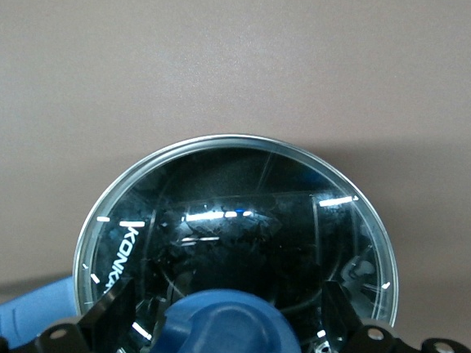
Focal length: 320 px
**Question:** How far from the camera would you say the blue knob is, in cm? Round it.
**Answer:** Approximately 12 centimeters.

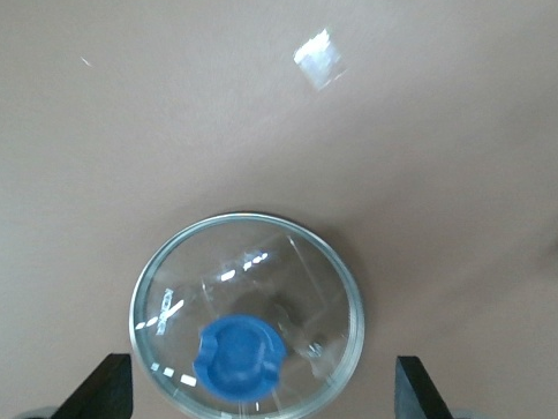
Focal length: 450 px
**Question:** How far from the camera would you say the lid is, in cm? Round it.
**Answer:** Approximately 28 centimeters.

